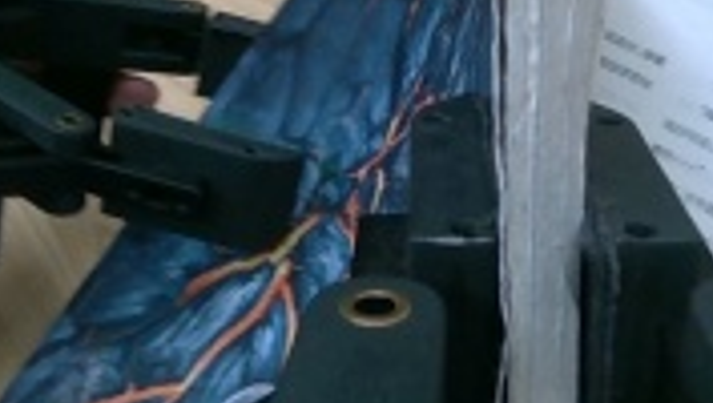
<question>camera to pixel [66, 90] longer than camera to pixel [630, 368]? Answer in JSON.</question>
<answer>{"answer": true}</answer>
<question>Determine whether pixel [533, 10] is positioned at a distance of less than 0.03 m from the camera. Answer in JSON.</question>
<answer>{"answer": false}</answer>
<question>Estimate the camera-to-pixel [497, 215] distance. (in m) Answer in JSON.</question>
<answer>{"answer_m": 0.081}</answer>
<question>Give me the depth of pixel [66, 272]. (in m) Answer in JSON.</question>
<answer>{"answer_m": 0.302}</answer>
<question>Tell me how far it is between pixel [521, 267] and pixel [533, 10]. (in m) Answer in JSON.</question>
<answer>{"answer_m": 0.023}</answer>
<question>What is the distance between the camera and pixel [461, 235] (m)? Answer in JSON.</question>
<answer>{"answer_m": 0.079}</answer>
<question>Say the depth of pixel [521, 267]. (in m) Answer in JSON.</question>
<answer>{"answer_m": 0.079}</answer>
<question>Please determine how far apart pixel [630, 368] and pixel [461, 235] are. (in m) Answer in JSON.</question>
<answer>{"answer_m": 0.019}</answer>
